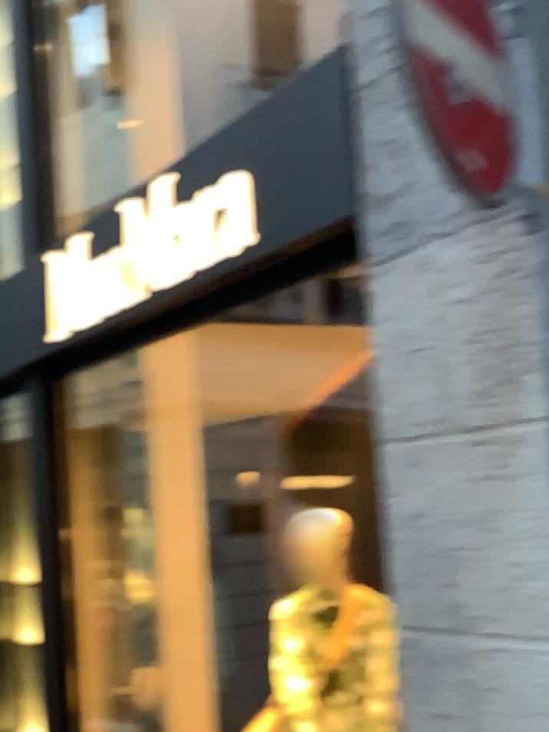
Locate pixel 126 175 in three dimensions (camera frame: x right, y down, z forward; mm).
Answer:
(-572, -734, 4761)

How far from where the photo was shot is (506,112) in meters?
2.52

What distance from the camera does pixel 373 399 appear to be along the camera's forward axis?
9.78ft

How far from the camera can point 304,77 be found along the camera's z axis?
3213mm

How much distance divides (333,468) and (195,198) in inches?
47.1

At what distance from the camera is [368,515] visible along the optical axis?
430cm

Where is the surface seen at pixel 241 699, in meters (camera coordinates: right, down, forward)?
(-0.13, 1.28, 4.72)

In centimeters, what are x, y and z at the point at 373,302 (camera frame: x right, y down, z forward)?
(23, -15, 299)

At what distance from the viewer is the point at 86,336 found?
450 cm

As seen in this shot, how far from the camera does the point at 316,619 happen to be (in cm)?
445

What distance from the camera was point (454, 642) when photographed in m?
2.73

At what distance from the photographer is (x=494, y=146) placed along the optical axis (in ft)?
7.79

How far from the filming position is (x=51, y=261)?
483cm
